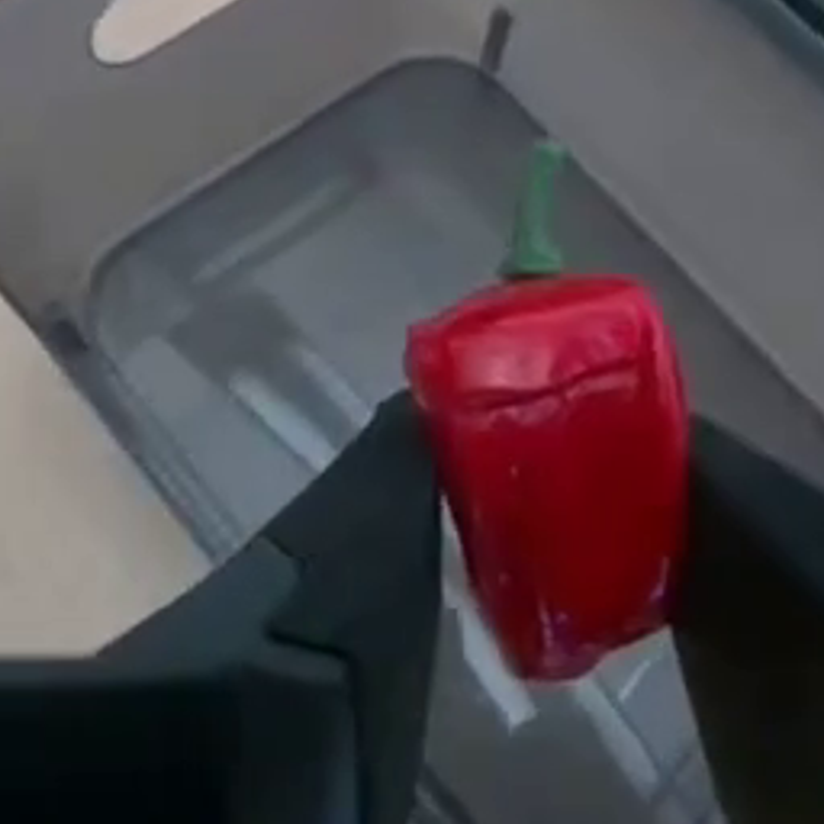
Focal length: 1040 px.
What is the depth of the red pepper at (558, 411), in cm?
9.3
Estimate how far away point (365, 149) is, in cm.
25.5
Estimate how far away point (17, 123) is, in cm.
17.5
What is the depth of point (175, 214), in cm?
24.1
